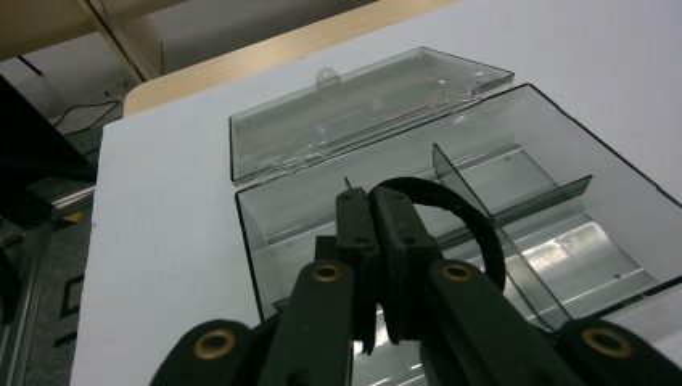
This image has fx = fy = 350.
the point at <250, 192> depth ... 19.0 centimeters.
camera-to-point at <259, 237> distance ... 20.2 centimeters.
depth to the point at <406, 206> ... 9.3 centimeters.
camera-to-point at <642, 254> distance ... 17.2 centimeters.
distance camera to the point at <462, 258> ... 19.2 centimeters.
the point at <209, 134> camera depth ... 29.3 centimeters.
